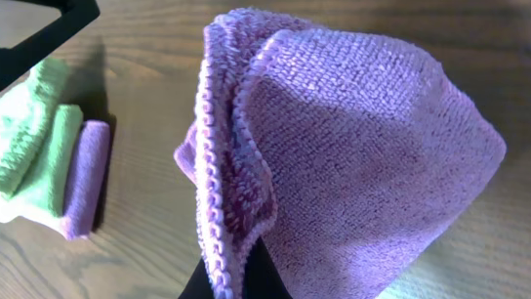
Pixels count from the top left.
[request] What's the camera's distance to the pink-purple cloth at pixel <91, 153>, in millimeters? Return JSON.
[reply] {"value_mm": 315}
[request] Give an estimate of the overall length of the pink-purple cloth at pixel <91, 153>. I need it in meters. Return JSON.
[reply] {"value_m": 0.119}
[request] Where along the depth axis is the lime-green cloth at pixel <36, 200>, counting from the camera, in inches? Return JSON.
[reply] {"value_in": 11.5}
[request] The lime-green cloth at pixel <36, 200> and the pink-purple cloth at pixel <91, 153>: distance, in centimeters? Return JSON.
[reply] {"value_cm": 6.4}
